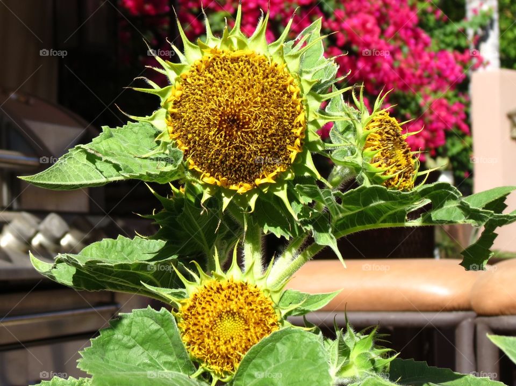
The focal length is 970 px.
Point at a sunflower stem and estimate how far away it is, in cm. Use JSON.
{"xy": [252, 247], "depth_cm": 79.0}
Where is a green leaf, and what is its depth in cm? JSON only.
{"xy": [114, 160], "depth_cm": 72.3}
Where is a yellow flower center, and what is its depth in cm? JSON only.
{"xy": [237, 118], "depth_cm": 71.0}
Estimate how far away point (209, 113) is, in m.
0.715
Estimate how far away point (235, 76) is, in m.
0.717
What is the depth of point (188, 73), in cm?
73.2
